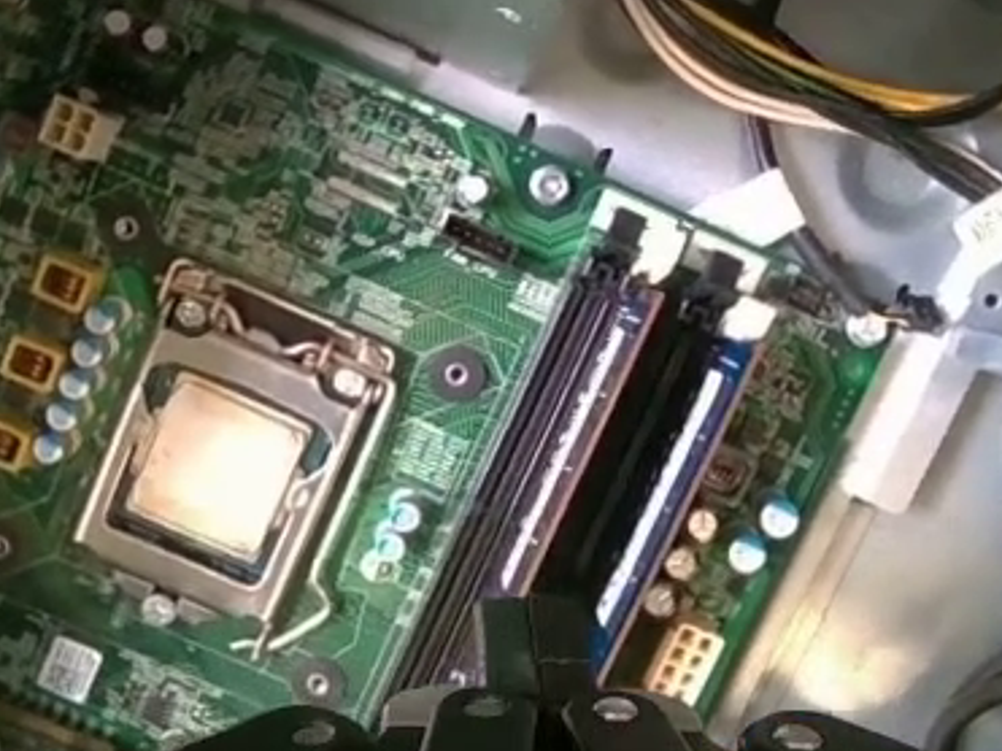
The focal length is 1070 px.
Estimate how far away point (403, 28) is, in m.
0.208
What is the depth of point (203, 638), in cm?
23.3
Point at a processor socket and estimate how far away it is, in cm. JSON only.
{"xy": [220, 468], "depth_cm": 22.3}
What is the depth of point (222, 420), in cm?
22.2
